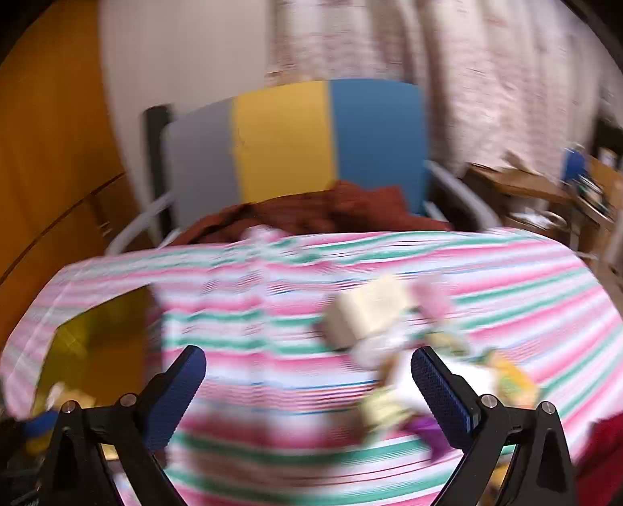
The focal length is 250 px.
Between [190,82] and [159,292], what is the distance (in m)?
1.156

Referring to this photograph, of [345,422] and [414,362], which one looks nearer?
[414,362]

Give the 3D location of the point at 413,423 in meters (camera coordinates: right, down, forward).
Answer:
(0.092, 0.148, 0.166)

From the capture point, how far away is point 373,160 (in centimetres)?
88.6

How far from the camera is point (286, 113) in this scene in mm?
847

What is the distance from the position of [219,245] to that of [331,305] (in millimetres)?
358

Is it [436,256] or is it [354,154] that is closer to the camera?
[436,256]

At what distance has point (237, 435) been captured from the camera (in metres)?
0.190

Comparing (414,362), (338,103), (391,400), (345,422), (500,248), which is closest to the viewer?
(414,362)

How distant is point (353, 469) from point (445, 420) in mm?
165

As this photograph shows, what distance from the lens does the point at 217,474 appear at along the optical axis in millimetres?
151

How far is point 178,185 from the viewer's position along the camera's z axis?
992 mm

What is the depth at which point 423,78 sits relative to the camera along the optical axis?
0.766 meters

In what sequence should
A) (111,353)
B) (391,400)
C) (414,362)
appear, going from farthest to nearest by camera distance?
(111,353), (391,400), (414,362)

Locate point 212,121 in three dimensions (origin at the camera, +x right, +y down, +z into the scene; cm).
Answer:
(-41.3, -56.8, 88.2)

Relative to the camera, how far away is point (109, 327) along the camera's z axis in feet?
1.078

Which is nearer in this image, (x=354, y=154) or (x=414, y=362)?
(x=414, y=362)

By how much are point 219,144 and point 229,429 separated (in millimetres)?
998

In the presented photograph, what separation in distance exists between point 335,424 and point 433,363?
0.172 m

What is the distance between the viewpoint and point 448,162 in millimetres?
861

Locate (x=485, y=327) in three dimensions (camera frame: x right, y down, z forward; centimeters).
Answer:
(24.2, 9.8, 27.0)

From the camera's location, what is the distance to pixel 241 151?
0.910 meters

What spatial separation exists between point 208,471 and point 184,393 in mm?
181
